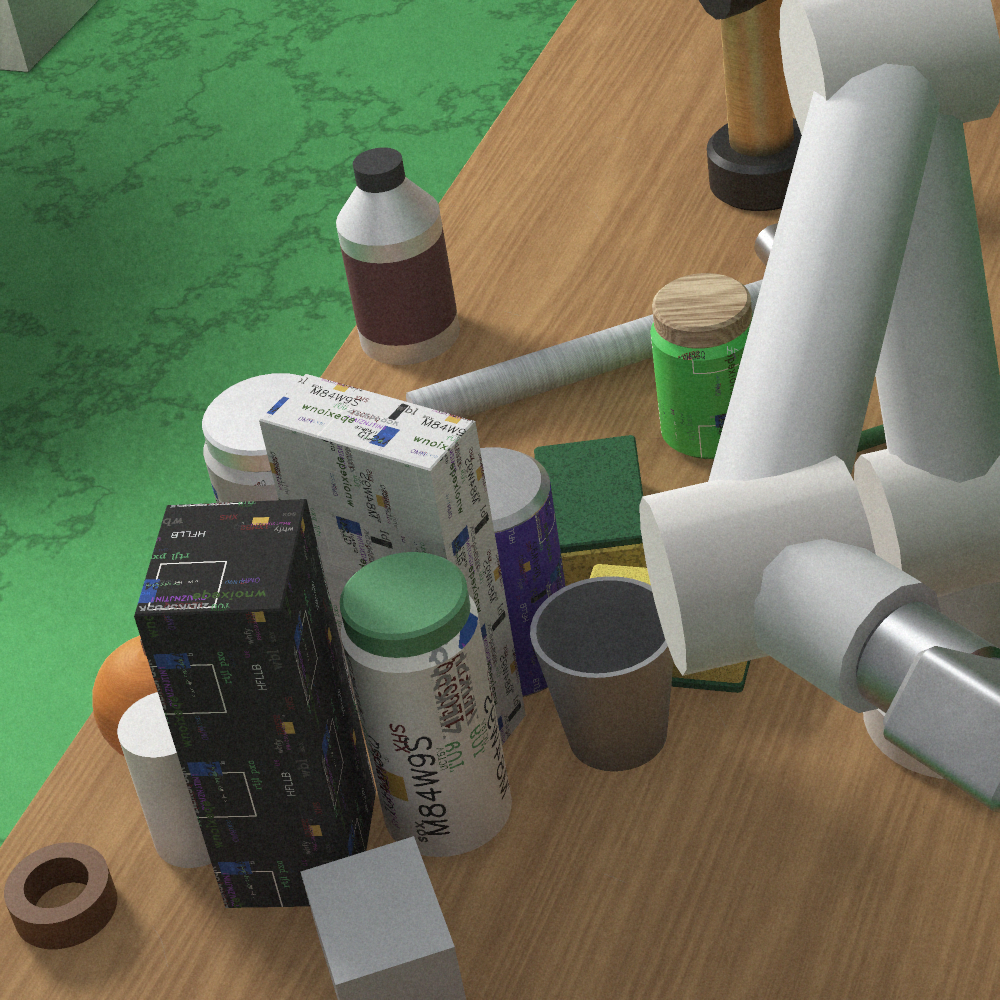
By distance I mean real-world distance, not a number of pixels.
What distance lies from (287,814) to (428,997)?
0.354 ft

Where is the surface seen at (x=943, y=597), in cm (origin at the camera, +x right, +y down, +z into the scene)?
(20.5, 4.5, 106.5)

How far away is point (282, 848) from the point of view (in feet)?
3.549

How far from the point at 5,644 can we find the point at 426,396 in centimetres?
105.9

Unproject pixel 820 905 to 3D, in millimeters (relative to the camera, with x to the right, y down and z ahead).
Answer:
(149, 189, 1070)

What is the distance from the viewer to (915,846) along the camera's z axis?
1089mm

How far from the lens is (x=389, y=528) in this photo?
1.084 m

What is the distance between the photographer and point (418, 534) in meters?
1.075

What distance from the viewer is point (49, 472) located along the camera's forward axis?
98.87 inches

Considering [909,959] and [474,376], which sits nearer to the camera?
[909,959]

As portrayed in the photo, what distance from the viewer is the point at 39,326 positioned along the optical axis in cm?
273.3

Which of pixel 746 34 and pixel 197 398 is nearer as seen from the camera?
pixel 746 34

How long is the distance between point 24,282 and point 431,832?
1.843m

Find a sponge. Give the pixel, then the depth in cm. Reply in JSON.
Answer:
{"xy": [595, 503], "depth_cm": 125.7}

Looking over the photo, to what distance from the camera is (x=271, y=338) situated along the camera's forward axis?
2652mm

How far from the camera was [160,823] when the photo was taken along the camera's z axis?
112.1 cm

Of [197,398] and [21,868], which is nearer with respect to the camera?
[21,868]

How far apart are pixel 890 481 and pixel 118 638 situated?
1.380 metres
